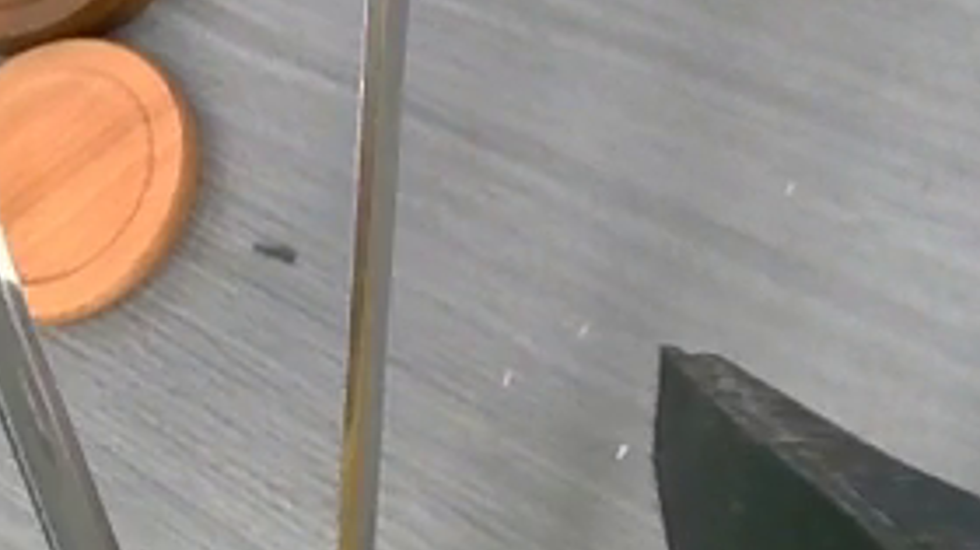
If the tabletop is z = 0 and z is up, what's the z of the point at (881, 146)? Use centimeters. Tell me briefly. It's 0.0 cm up.
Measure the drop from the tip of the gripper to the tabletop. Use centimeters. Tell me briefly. The drop is 20.1 cm.
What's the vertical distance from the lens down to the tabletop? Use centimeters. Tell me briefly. The camera is at 33.7 cm.
